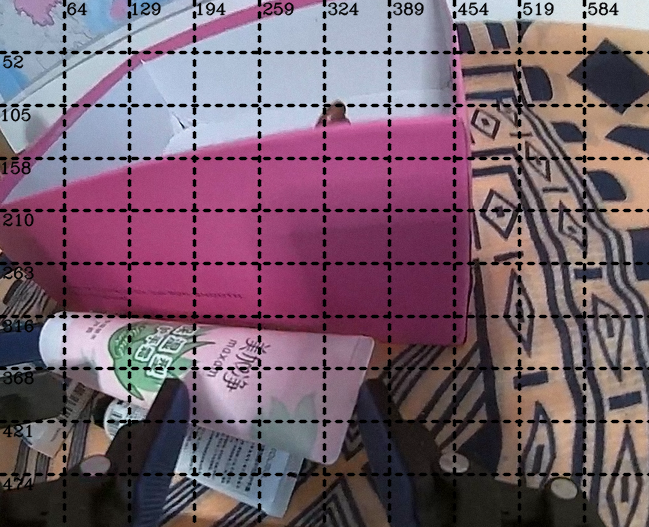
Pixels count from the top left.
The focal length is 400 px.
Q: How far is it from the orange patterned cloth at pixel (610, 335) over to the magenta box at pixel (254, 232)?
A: As the crow flies, the orange patterned cloth at pixel (610, 335) to the magenta box at pixel (254, 232) is 152mm.
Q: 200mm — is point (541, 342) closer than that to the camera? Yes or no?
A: yes
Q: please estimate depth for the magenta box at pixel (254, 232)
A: As far as I can tell, the magenta box at pixel (254, 232) is 135mm from the camera.
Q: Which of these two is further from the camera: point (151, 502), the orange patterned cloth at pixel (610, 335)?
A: Between point (151, 502) and the orange patterned cloth at pixel (610, 335), the more distant from the lens is the orange patterned cloth at pixel (610, 335).
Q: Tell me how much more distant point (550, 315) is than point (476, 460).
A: Point (550, 315) sits deeper in the scene than point (476, 460), by 29mm.
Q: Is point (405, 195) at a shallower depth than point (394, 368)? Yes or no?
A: yes
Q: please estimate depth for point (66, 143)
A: The distance from the camera to point (66, 143) comes out to 263mm.
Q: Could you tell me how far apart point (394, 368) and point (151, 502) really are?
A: The estimated distance from point (151, 502) to point (394, 368) is 113mm.
